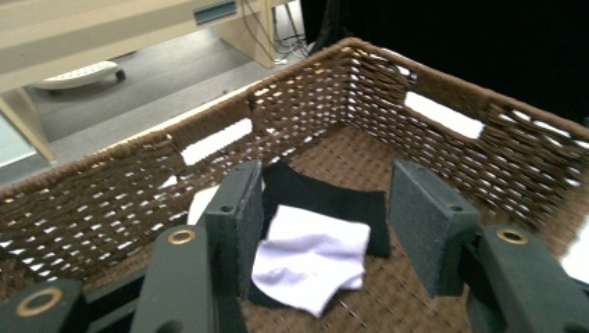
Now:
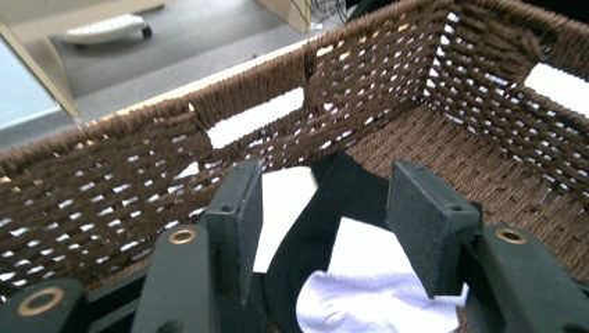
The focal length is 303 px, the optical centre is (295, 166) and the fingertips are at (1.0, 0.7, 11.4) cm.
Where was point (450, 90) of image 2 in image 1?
[365, 113]
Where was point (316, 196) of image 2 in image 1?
[262, 193]
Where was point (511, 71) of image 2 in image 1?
[396, 97]
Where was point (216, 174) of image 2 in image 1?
[189, 184]
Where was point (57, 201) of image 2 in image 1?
[77, 206]
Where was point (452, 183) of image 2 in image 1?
[369, 180]
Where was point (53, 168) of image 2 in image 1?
[77, 182]
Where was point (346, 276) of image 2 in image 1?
[280, 241]
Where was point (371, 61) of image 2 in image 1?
[299, 96]
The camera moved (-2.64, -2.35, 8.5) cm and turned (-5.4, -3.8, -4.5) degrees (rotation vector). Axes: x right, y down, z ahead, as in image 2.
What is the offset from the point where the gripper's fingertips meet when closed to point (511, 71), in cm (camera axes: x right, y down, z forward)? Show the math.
In image 1: (396, 97)
Lens distortion: small
Corrected for the turn = (396, 97) rotated by (5.4, 3.8, 4.5) degrees = (428, 73)
Shift in x = 428 - 511 = -83 px
Pixels from centre = 428 - 295 = 133 px
Depth = (focal length * move right - pixels from centre * move ahead) / shift = (303 * (-2.64) - 133 * 8.5) / (-83) = (-799.92 - 1130.5) / (-83) = -1930.42 / (-83) = 23.3 cm
Right of the camera ~ 16.9 cm
Down from the camera ~ -7.4 cm
Offset = (right, down, depth) - fingertips = (16.9, -7.4, 23.3) - (1.0, 0.7, 11.4) = (15.9, -8.1, 11.9) cm
If I closed now, would that point be between the fingertips? no
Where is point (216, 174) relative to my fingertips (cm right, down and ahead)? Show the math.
In image 1: (189, 184)
Lens distortion: small
Corrected for the turn = (189, 184) rotated by (5.4, 3.8, 4.5) degrees = (211, 148)
Shift in y = 148 - 174 = -26 px
Pixels from centre = 148 - 166 = -18 px
Depth = (focal length * move down - pixels from centre * move ahead) / shift = (303 * (-2.35) - (-18) * 8.5) / (-26) = (-712.05 - (-153)) / (-26) = -559.05 / (-26) = 21.5 cm
Right of the camera = (x - centre x) * depth / focal length = (216 - 295) * 21.5 / 303 = -5.6 cm
Down from the camera = (y - centre y) * depth / focal length = (174 - 166) * 21.5 / 303 = 0.6 cm
Offset = (right, down, depth) - fingertips = (-5.6, 0.6, 21.5) - (1.0, 0.7, 11.4) = (-6.6, -0.1, 10.1) cm
If I closed now, would that point be between the fingertips? no
